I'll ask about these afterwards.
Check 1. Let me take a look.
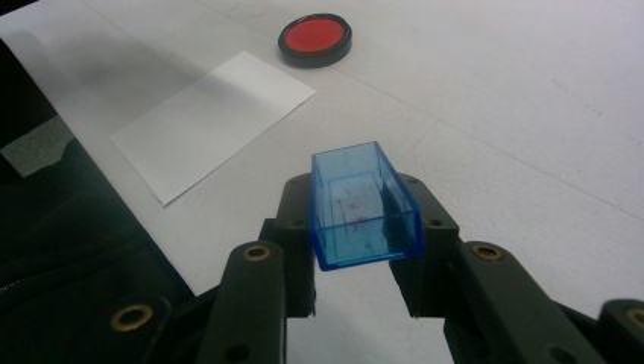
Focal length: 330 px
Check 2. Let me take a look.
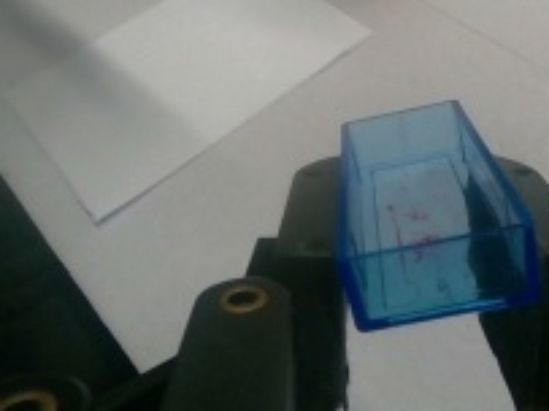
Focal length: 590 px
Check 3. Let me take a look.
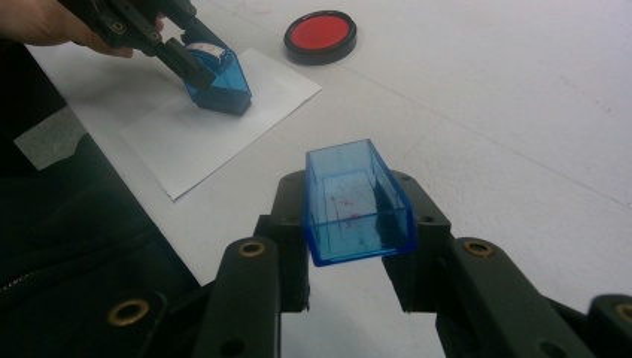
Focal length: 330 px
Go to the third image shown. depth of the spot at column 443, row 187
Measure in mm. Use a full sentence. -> The spot at column 443, row 187 sits 207 mm from the camera.
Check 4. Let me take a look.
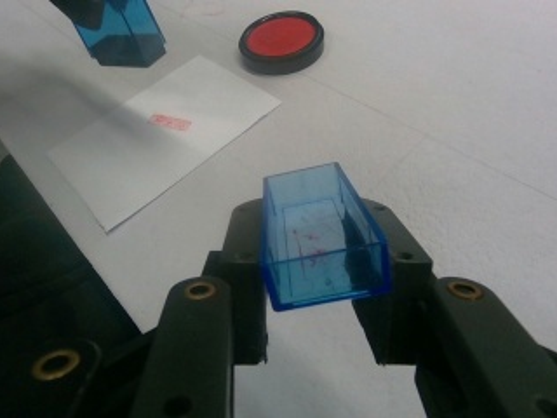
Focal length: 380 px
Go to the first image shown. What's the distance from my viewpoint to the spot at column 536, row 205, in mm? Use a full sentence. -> In camera coordinates, the spot at column 536, row 205 has a depth of 195 mm.
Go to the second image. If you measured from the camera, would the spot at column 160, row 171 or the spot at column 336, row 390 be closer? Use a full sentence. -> Looking at the spot at column 160, row 171 and the spot at column 336, row 390, what sits nearer the lens is the spot at column 336, row 390.
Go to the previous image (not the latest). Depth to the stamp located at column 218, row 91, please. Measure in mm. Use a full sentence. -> The stamp located at column 218, row 91 appears at a camera distance of 257 mm.
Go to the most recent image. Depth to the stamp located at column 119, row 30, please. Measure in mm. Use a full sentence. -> The z-distance from the camera to the stamp located at column 119, row 30 is 212 mm.
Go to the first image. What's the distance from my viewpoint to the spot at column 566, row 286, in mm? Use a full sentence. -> From the lens, the spot at column 566, row 286 is about 168 mm away.
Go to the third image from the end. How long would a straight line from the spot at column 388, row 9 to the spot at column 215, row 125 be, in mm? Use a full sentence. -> The actual distance between the spot at column 388, row 9 and the spot at column 215, row 125 is close to 104 mm.
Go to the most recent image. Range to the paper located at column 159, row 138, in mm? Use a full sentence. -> The z-distance from the camera to the paper located at column 159, row 138 is 273 mm.
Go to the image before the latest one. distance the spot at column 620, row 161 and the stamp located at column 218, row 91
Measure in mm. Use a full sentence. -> Going straight from the spot at column 620, row 161 to the stamp located at column 218, row 91 covers 278 mm.
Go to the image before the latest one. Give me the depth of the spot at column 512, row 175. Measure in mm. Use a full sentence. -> Measured from the camera, the spot at column 512, row 175 is 204 mm away.
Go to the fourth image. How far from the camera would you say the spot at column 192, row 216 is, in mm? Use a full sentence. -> From where the picture was taken, the spot at column 192, row 216 is about 230 mm away.
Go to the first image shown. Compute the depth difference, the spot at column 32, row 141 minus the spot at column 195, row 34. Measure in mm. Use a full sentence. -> Behind the spot at column 195, row 34, at a greater camera distance, sits the spot at column 32, row 141, by 809 mm.
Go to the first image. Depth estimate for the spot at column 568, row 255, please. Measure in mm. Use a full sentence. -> The range from the camera to the spot at column 568, row 255 is 177 mm.
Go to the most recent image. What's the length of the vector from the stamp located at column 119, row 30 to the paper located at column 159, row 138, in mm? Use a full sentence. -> Taking depth into account, the stamp located at column 119, row 30 and the paper located at column 159, row 138 are 79 mm apart.
